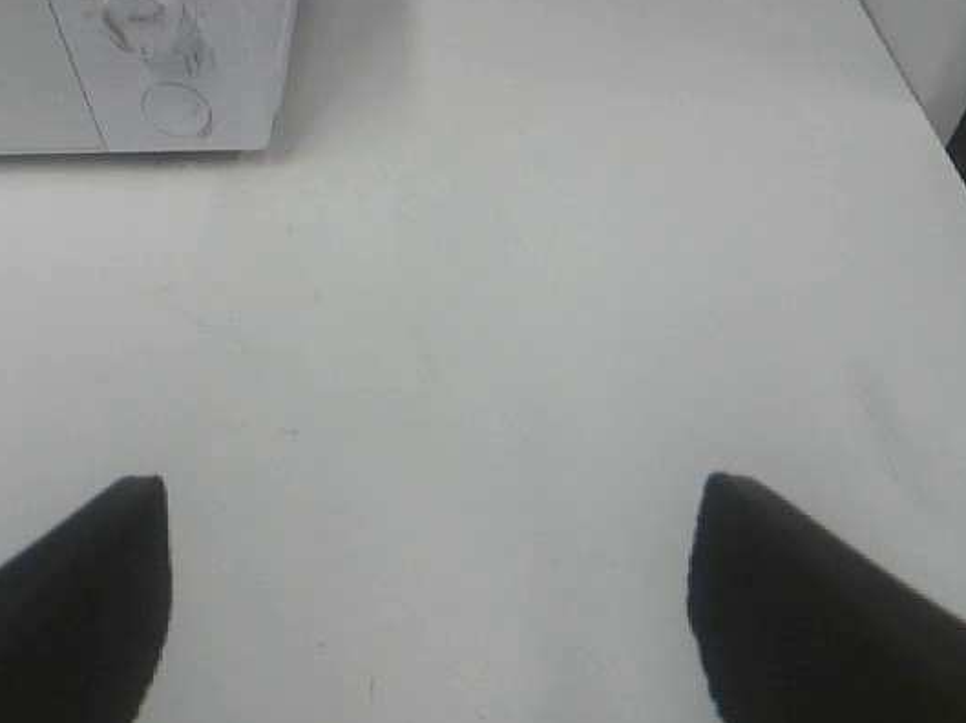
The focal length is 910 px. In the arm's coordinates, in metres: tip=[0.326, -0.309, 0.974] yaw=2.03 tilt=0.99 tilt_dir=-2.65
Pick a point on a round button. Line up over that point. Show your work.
Round button: pixel (178, 110)
Where the gripper would land: below the picture
Gap right in the picture ≈ -0.140 m
Gap up in the picture ≈ 0.333 m
Picture right, in the arm's axes = (cos(yaw), sin(yaw)) = (cos(2.03), sin(2.03)) = (-0.443, 0.896)
Picture up, in the arm's axes = (-sin(yaw), cos(yaw)) = (-0.896, -0.443)
Move = gap right * picture right + gap up * picture up = -0.140 * (-0.443, 0.896) + 0.333 * (-0.896, -0.443) = (-0.236, -0.273) m
Goal = tip + move = (0.326, -0.309) + (-0.236, -0.273) = (0.090, -0.582) m
Length of the move = sqrt((-0.236)^2 + (-0.273)^2) = 0.361 m
Lined up before the move (within 0.02 m)? 0.361 >= 0.02, so no
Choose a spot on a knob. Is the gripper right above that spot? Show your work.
Knob: pixel (145, 10)
Where the gripper would land: below the picture
Gap right in the picture ≈ -0.135 m
Gap up in the picture ≈ 0.322 m
Picture right, in the arm's axes = (cos(yaw), sin(yaw)) = (cos(2.03), sin(2.03)) = (-0.443, 0.896)
Picture up, in the arm's axes = (-sin(yaw), cos(yaw)) = (-0.896, -0.443)
Move = gap right * picture right + gap up * picture up = -0.135 * (-0.443, 0.896) + 0.322 * (-0.896, -0.443) = (-0.229, -0.264) m
Goal = tip + move = (0.326, -0.309) + (-0.229, -0.264) = (0.097, -0.573) m
Length of the move = sqrt((-0.229)^2 + (-0.264)^2) = 0.349 m
Lined up (within 0.02 m)? 0.349 >= 0.02, so no
